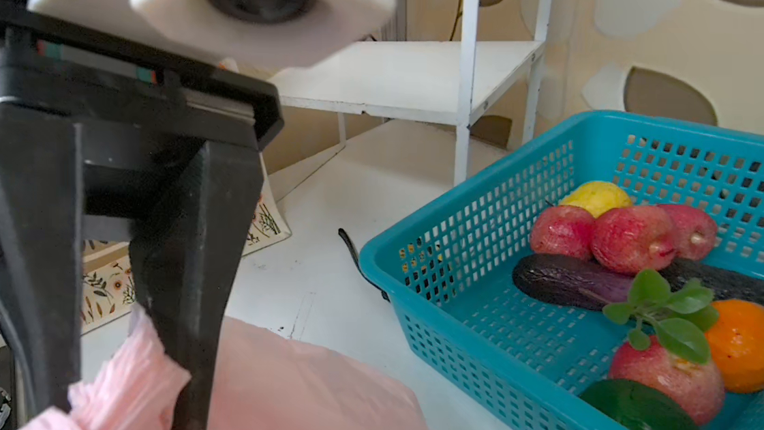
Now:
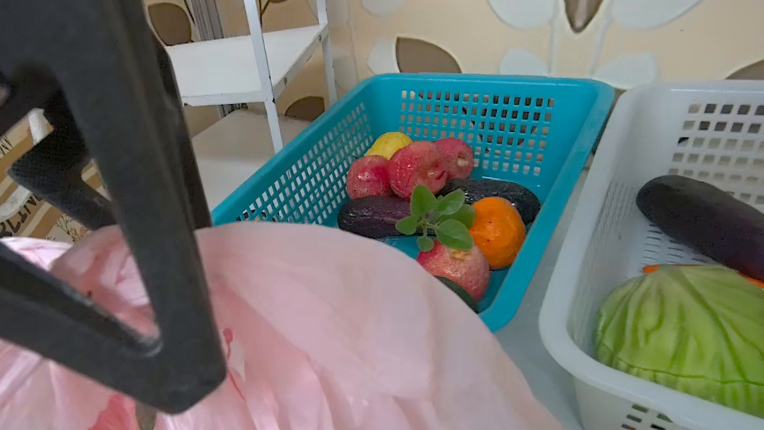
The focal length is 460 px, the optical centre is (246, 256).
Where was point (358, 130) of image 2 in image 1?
[558, 172]
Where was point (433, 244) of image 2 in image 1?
[648, 342]
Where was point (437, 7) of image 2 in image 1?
[704, 38]
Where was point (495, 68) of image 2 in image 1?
out of view
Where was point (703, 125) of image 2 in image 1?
out of view
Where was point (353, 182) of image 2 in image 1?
[541, 233]
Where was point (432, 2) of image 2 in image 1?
[698, 31]
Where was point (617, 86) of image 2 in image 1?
out of view
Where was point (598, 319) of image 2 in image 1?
out of view
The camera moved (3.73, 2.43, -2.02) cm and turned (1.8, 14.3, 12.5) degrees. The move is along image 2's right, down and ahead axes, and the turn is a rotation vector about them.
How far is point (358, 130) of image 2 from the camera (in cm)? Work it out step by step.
Same point in image 1: (558, 172)
Lens distortion: small, but non-square pixels can throw off triangulation
Depth ≈ 56.7 cm
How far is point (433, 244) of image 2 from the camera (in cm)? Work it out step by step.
Same point in image 1: (648, 342)
Lens distortion: small
Corrected for the turn = (648, 342) rotated by (-1.8, -14.3, -12.5) degrees = (489, 278)
Shift in x = 489 − 433 = 56 px
Pixels from centre = 489 − 246 = 243 px
Depth = (focal length × move right − pixels from centre × move ahead) / shift = (460 × 3.73 − 243 × (-2.02)) / 56 = (1715.8 − (-490.86)) / 56 = 2206.66 / 56 = 39.4 cm
